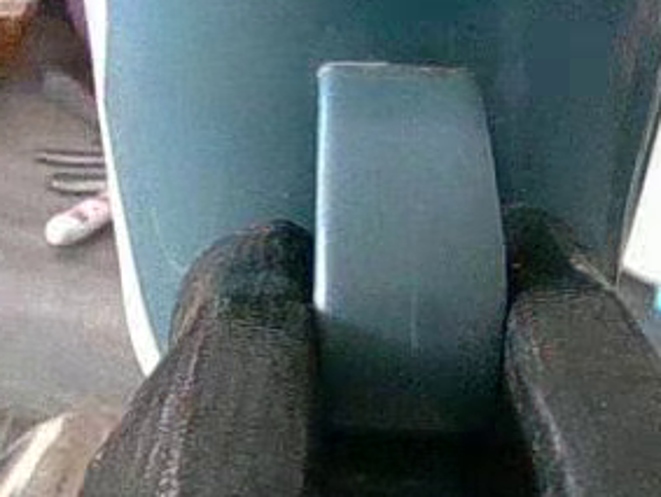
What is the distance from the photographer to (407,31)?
0.085 metres

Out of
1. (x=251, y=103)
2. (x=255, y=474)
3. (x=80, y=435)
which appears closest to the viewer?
(x=255, y=474)

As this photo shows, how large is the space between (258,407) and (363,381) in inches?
0.43

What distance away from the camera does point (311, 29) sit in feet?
0.281

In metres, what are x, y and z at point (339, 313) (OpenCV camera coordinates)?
(0.000, 0.005, 0.072)

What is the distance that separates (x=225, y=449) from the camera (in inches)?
2.43

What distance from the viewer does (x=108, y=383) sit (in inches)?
11.53

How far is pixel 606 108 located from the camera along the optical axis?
10.4cm

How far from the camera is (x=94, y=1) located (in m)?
0.105

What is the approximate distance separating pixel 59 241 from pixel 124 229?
0.256 m

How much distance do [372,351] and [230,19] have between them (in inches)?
1.42

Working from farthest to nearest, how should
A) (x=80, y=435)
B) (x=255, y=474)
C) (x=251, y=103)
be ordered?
(x=80, y=435) > (x=251, y=103) > (x=255, y=474)

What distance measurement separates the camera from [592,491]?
0.060 meters

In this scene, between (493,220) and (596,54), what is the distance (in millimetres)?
31

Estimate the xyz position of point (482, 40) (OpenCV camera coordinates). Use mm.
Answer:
(14, -20, 87)

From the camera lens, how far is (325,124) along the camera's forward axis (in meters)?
0.081

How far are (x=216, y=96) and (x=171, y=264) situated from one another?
0.027m

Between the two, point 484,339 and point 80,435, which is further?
point 80,435

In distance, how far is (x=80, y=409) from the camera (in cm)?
27.9

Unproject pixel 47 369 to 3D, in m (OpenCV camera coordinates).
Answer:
(-0.089, 0.037, 0.293)

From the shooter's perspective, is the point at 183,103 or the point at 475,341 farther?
the point at 183,103

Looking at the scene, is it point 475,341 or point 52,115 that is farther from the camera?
point 52,115
